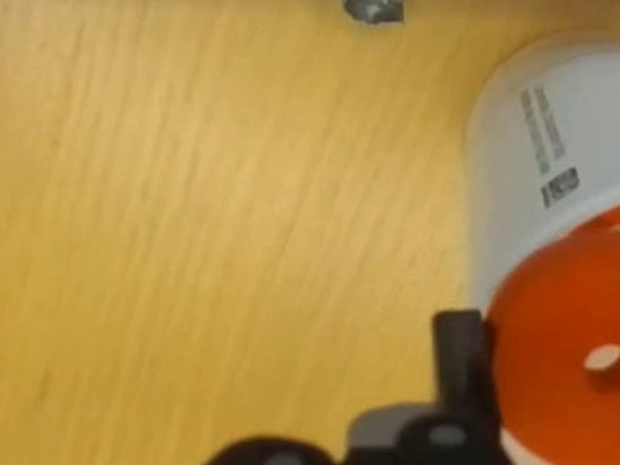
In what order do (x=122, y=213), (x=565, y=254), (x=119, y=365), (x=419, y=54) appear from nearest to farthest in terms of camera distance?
(x=565, y=254), (x=419, y=54), (x=122, y=213), (x=119, y=365)

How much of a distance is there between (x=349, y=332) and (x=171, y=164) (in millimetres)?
70

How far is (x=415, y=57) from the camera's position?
27.2cm

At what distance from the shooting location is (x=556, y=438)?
6.40 inches

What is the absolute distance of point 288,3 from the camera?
10.46 inches

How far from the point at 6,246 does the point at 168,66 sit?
0.225 feet

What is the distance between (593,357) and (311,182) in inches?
5.35

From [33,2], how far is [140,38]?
0.03 meters

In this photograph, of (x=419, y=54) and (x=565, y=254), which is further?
(x=419, y=54)

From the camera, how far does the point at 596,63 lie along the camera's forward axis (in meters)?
0.23

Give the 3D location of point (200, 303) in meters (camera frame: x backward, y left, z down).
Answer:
(-0.308, 0.030, 0.020)

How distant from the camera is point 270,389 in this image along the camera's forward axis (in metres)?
0.32

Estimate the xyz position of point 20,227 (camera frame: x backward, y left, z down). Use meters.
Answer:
(-0.297, 0.075, -0.001)

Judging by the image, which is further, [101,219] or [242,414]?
[242,414]

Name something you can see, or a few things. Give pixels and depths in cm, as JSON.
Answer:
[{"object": "orange disc", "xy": [610, 287], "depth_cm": 15.9}]

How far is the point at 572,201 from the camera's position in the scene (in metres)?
0.17

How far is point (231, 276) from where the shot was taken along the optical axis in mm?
304

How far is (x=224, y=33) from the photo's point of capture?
0.27 metres
